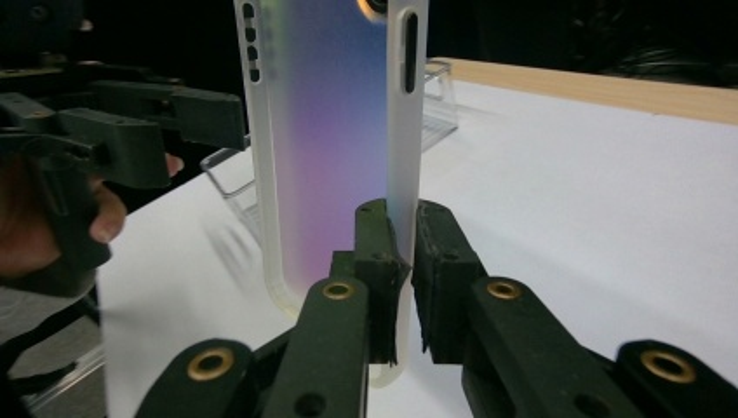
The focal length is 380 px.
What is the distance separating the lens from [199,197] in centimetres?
47.2

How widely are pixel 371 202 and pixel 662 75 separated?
1.856 metres

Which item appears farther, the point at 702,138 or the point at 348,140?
the point at 702,138

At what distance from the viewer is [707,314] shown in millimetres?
199

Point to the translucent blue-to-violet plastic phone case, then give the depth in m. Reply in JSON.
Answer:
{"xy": [326, 148], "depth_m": 0.179}

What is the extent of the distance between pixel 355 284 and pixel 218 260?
0.326 m

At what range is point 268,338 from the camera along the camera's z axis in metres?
0.276

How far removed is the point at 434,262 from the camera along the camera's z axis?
0.077m

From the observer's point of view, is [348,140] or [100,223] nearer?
[348,140]

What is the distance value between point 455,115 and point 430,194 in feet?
0.396

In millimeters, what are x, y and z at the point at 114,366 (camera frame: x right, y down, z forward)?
(-203, 126, 300)

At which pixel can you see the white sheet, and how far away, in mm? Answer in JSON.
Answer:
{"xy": [608, 201], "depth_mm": 277}

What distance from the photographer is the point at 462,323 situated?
79 mm

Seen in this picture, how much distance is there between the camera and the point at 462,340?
0.080 meters

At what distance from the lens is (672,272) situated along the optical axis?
222 mm

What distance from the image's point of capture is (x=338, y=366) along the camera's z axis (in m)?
0.054

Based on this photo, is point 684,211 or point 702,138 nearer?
point 684,211

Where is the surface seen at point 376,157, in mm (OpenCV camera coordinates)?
(4, -22, 157)

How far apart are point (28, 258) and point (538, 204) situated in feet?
1.112
